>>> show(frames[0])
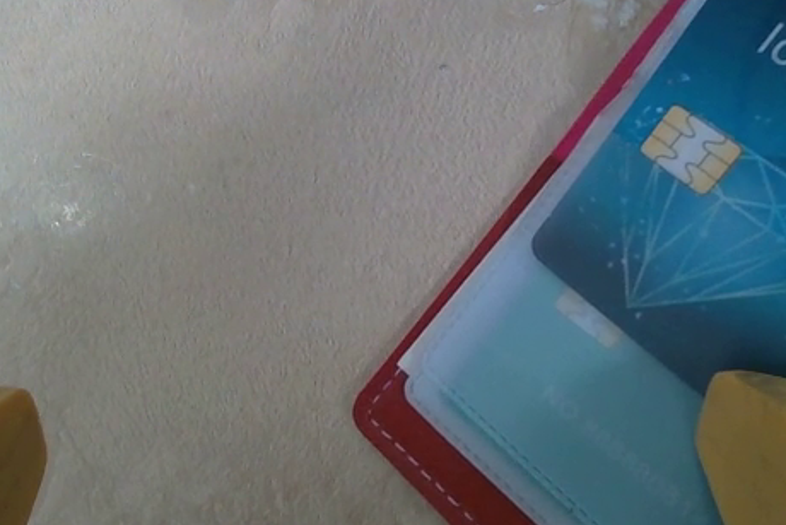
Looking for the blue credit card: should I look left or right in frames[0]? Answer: right
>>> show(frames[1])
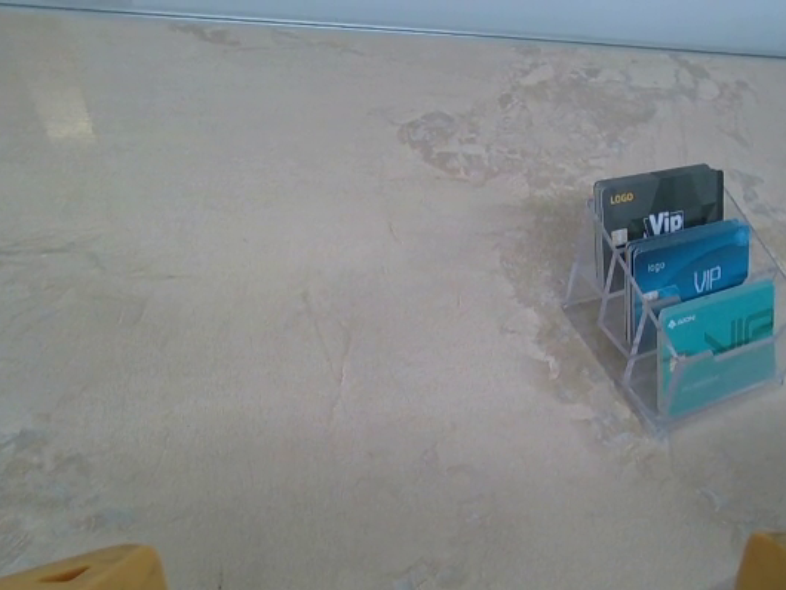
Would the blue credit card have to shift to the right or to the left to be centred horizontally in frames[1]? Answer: left
